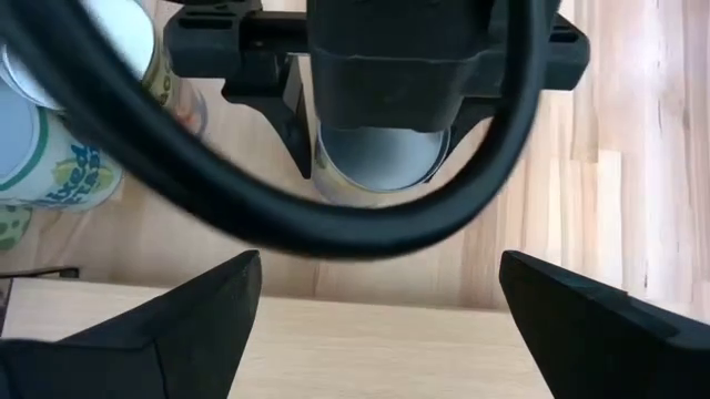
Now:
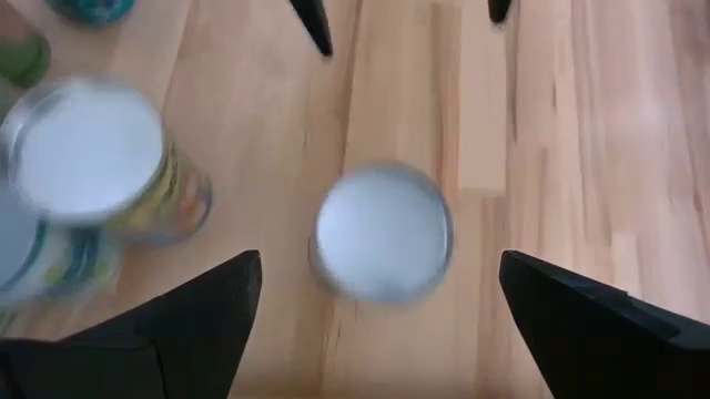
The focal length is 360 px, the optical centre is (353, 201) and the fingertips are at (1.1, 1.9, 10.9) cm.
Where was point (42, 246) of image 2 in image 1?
[47, 138]
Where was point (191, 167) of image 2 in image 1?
[183, 80]
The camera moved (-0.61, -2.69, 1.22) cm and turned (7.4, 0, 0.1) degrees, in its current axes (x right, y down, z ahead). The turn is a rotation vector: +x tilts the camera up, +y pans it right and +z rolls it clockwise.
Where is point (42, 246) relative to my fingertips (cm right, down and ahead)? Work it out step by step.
Same point in image 1: (47, 138)
Lens distortion: small
With the camera's turn undone = (47, 138) rotated by (-7.4, 0, -0.1) degrees = (51, 186)
Parallax in y = 186 − 246 = -60 px
Pixels from centre = 186 − 201 = -15 px
Depth = (focal length × move down − pixels from centre × move ahead) / parallax = (360 × (-2.69) − (-15) × 1.22) / (-60) = (-968.4 − (-18.3)) / (-60) = -950.1 / (-60) = 15.8 cm
Right of the camera ≈ -13.8 cm
Down from the camera ≈ 2.0 cm
From the fingertips = (right, down, depth) − fingertips = (-13.8, 2.0, 15.8) − (1.1, 1.9, 10.9) = (-14.9, 0.1, 4.9) cm
Would the fingertips close on that exact spot? no
